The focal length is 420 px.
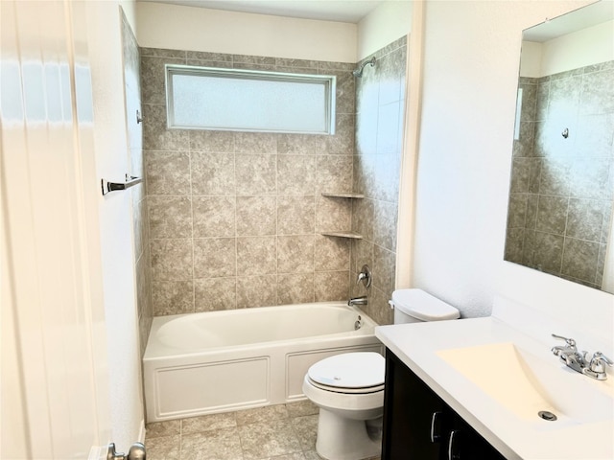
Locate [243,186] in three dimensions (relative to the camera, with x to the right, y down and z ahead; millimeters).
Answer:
(-493, -338, 3252)

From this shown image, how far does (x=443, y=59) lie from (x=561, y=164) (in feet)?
3.29

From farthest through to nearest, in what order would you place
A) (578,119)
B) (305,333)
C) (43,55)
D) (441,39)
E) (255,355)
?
(305,333), (255,355), (441,39), (578,119), (43,55)

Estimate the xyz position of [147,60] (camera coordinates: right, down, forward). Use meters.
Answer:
(-1.11, -1.17, 2.92)

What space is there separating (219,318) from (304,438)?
1.19 meters

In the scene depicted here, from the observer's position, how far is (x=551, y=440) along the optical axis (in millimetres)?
1023

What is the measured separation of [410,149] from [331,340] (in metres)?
1.36

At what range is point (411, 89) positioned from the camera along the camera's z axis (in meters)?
2.54

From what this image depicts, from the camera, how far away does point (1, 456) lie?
1.28 ft

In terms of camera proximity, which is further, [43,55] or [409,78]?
[409,78]

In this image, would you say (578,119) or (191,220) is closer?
(578,119)

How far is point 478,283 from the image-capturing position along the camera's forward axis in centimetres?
205

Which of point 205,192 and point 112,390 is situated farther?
point 205,192

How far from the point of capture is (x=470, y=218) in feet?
6.89

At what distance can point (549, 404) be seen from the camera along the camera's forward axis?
4.66 ft

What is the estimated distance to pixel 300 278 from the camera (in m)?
3.50

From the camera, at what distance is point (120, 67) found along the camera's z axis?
2000 mm

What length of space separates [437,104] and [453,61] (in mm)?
241

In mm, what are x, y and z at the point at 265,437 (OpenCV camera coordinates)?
(-245, 1218, 2467)

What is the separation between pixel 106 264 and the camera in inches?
56.7

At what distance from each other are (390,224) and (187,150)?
1570 mm

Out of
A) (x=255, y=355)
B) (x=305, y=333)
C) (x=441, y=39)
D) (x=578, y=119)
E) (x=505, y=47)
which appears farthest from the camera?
(x=305, y=333)

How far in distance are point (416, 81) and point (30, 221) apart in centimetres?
244
